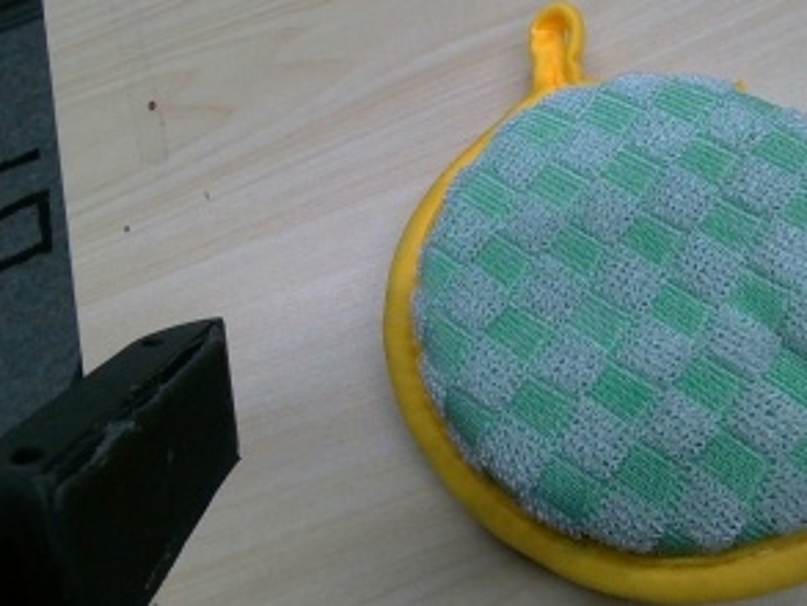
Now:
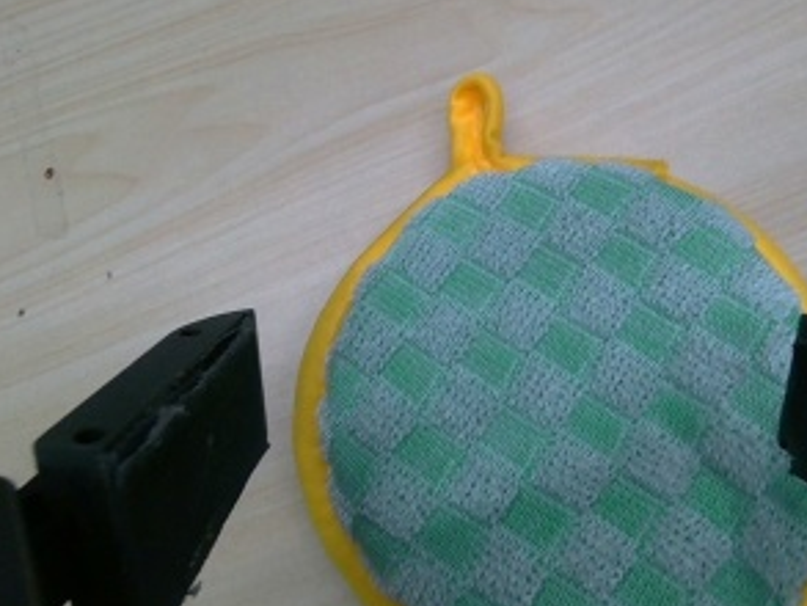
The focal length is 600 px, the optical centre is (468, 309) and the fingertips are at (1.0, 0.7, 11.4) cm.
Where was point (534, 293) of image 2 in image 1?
[619, 190]
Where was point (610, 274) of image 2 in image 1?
[692, 173]
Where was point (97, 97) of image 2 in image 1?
[195, 38]
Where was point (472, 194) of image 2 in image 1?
[558, 104]
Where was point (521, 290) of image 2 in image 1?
[607, 187]
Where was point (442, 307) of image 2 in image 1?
[530, 203]
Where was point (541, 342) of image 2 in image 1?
[625, 235]
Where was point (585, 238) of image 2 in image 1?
[667, 142]
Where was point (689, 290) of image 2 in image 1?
[771, 186]
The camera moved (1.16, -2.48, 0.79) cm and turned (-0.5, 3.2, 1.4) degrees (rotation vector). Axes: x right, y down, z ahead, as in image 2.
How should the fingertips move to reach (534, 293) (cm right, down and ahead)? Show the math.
Match in image 1: (619, 190)
Lens distortion: small
Without the rotation = (619, 190) rotated by (0.5, -3.2, -1.4) degrees = (581, 183)
Shift in y = 183 - 293 = -110 px
Pixels from centre = 183 - 309 = -126 px
Depth = (focal length * move down - pixels from centre * move ahead) / shift = (600 * (-2.48) - (-126) * 0.79) / (-110) = (-1488 - (-99.54)) / (-110) = -1388.46 / (-110) = 12.6 cm
Right of the camera = (x - centre x) * depth / focal length = (534 - 468) * 12.6 / 600 = 1.4 cm
Down from the camera = (y - centre y) * depth / focal length = (293 - 309) * 12.6 / 600 = -0.3 cm
From the fingertips = (right, down, depth) - fingertips = (1.4, -0.3, 12.6) - (1.0, 0.7, 11.4) = (0.4, -1.0, 1.2) cm
Between the fingers? no
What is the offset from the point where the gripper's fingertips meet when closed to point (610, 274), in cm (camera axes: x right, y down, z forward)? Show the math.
Match in image 1: (692, 173)
Lens distortion: small
Without the rotation = (692, 173) rotated by (0.5, -3.2, -1.4) degrees = (652, 165)
Shift in y = 165 - 274 = -109 px
Pixels from centre = 165 - 309 = -144 px
Depth = (focal length * move down - pixels from centre * move ahead) / shift = (600 * (-2.48) - (-144) * 0.79) / (-109) = (-1488 - (-113.76)) / (-109) = -1374.24 / (-109) = 12.6 cm
Right of the camera = (x - centre x) * depth / focal length = (610 - 468) * 12.6 / 600 = 3.0 cm
Down from the camera = (y - centre y) * depth / focal length = (274 - 309) * 12.6 / 600 = -0.7 cm
From the fingertips = (right, down, depth) - fingertips = (3.0, -0.7, 12.6) - (1.0, 0.7, 11.4) = (2.0, -1.4, 1.2) cm
Between the fingers? no
